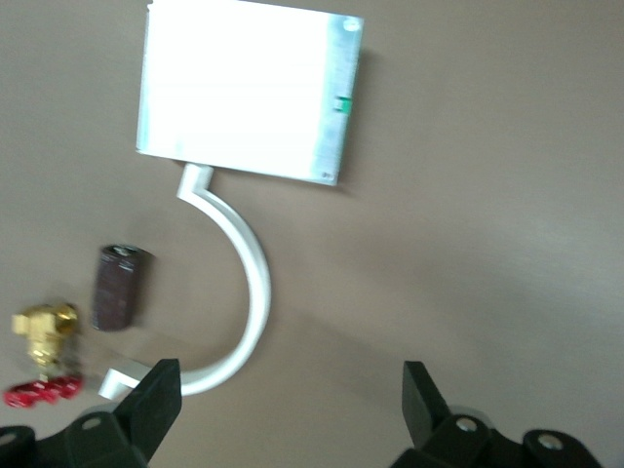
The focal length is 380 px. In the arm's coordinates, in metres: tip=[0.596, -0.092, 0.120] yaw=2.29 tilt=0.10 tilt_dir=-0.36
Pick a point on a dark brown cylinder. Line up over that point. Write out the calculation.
Dark brown cylinder: at (119, 285)
Going straight down, the gripper lands at: (315, 298)
Gap right in the picture ≈ -0.144 m
Gap up in the picture ≈ 0.015 m
Picture right, in the arm's axes = (cos(yaw), sin(yaw)) = (cos(2.29), sin(2.29)) = (-0.659, 0.752)
Picture up, in the arm's axes = (-sin(yaw), cos(yaw)) = (-0.752, -0.659)
Move = gap right × picture right + gap up × picture up = -0.144 × (-0.659, 0.752) + 0.015 × (-0.752, -0.659) = (0.084, -0.118) m
Goal = tip + move = (0.596, -0.092) + (0.084, -0.118) = (0.680, -0.210) m
Distance to move = √(0.084² + (-0.118)²) = 0.145 m
Already lined up (within 0.02 m)? 0.145 ≥ 0.02, so no
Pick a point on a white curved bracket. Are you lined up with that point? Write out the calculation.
White curved bracket: at (259, 284)
Going straight down, the gripper lands at: (315, 298)
Gap right in the picture ≈ -0.037 m
Gap up in the picture ≈ 0.017 m
Picture right, in the arm's axes = (cos(yaw), sin(yaw)) = (cos(2.29), sin(2.29)) = (-0.659, 0.752)
Picture up, in the arm's axes = (-sin(yaw), cos(yaw)) = (-0.752, -0.659)
Move = gap right × picture right + gap up × picture up = -0.037 × (-0.659, 0.752) + 0.017 × (-0.752, -0.659) = (0.012, -0.039) m
Goal = tip + move = (0.596, -0.092) + (0.012, -0.039) = (0.608, -0.131) m
Distance to move = √(0.012² + (-0.039)²) = 0.041 m
Lined up (within 0.02 m)? 0.041 ≥ 0.02, so no
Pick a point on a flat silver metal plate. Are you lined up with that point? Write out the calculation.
Flat silver metal plate: at (234, 94)
Going straight down, the gripper lands at: (315, 298)
Gap right in the picture ≈ -0.045 m
Gap up in the picture ≈ 0.142 m
Picture right, in the arm's axes = (cos(yaw), sin(yaw)) = (cos(2.29), sin(2.29)) = (-0.659, 0.752)
Picture up, in the arm's axes = (-sin(yaw), cos(yaw)) = (-0.752, -0.659)
Move = gap right × picture right + gap up × picture up = -0.045 × (-0.659, 0.752) + 0.142 × (-0.752, -0.659) = (-0.077, -0.127) m
Goal = tip + move = (0.596, -0.092) + (-0.077, -0.127) = (0.519, -0.219) m
Distance to move = √((-0.077)² + (-0.127)²) = 0.149 m
Lined up (within 0.02 m)? 0.149 ≥ 0.02, so no
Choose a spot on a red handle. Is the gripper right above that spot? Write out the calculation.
Red handle: at (45, 391)
Going straight down, the gripper lands at: (315, 298)
Gap right in the picture ≈ -0.204 m
Gap up in the picture ≈ -0.066 m
Picture right, in the arm's axes = (cos(yaw), sin(yaw)) = (cos(2.29), sin(2.29)) = (-0.659, 0.752)
Picture up, in the arm's axes = (-sin(yaw), cos(yaw)) = (-0.752, -0.659)
Move = gap right × picture right + gap up × picture up = -0.204 × (-0.659, 0.752) + (-0.066) × (-0.752, -0.659) = (0.184, -0.110) m
Goal = tip + move = (0.596, -0.092) + (0.184, -0.110) = (0.780, -0.202) m
Distance to move = √(0.184² + (-0.110)²) = 0.214 m
Lined up (within 0.02 m)? 0.214 ≥ 0.02, so no
